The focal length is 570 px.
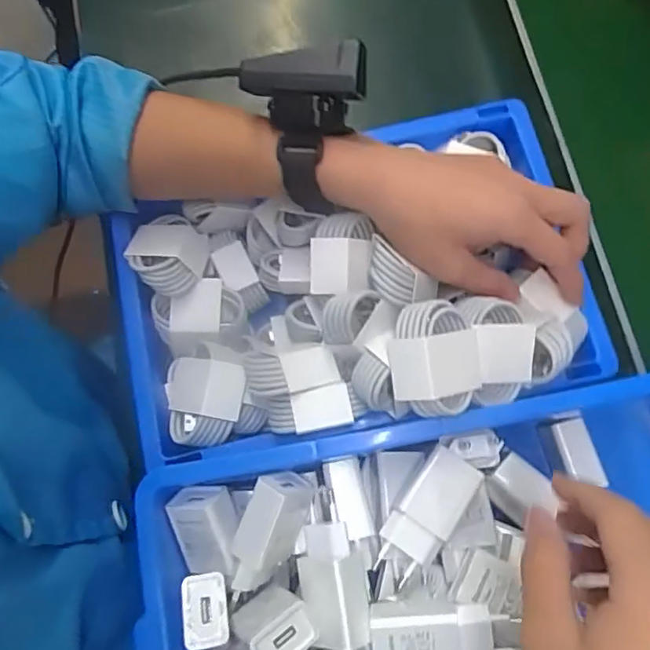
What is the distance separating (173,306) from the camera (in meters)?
0.393

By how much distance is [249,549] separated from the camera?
1.047 feet

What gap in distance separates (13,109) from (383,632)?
0.354 meters

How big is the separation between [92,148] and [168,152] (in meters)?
0.046

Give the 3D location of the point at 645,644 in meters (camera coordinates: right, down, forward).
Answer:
(0.109, 0.108, 0.192)

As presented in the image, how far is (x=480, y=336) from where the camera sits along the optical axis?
1.091 ft

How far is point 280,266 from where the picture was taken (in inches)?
15.75

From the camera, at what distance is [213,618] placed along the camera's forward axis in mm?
298

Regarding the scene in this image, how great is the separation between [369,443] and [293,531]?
2.70 inches

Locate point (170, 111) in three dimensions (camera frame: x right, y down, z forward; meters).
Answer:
(-0.097, -0.134, 0.357)

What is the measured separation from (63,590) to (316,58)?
1.025 feet

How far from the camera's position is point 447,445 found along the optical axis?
1.141ft

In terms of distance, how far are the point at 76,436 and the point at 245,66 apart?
24.5cm

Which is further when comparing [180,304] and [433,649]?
[180,304]

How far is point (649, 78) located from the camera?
0.539 m

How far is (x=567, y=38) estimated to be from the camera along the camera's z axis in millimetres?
543

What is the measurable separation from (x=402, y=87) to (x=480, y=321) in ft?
0.878

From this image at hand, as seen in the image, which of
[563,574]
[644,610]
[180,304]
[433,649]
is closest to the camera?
[644,610]

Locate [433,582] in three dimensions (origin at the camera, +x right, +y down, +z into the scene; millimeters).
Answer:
(68, 161, 354)

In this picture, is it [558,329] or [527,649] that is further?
[558,329]

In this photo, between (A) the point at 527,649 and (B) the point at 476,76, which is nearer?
(A) the point at 527,649

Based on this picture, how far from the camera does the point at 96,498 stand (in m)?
0.347

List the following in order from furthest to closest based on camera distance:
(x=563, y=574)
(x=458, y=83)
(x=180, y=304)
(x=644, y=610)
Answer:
(x=458, y=83) > (x=180, y=304) > (x=563, y=574) > (x=644, y=610)
